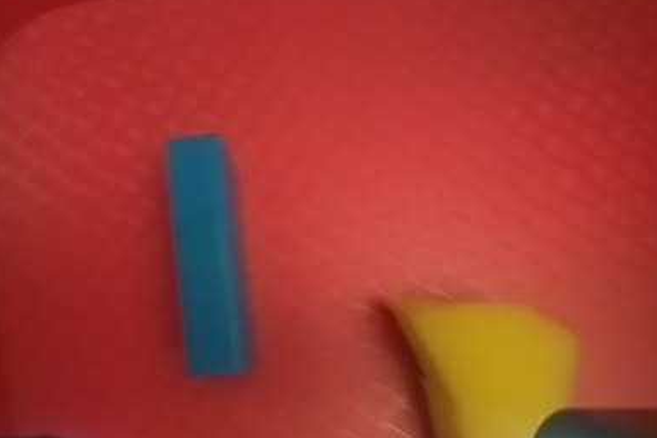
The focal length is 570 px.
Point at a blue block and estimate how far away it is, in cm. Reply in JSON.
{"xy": [201, 175], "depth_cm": 14.8}
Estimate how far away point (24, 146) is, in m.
0.176
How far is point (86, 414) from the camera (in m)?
0.166
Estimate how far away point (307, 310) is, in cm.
17.1
